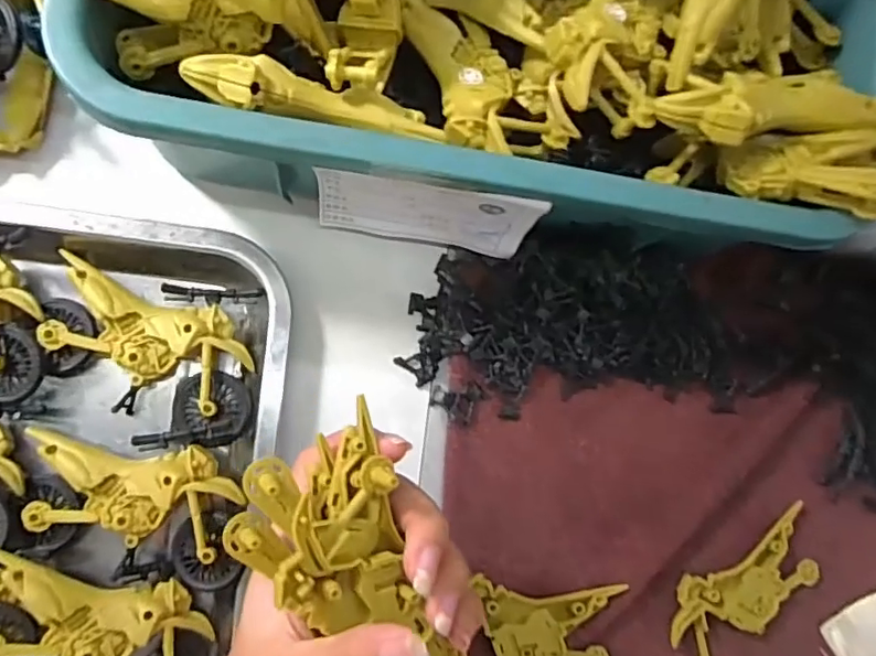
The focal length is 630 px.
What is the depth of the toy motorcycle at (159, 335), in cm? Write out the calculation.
Edge pixels: (36, 329), (253, 410)
True size ~ 11.8 cm
Size in the image = sqrt((253 - 36)**2 + (410 - 329)**2) = 232 px
Depth = focal length * true size / size in the image = 630 * 11.8 / 232 = 32.0 cm
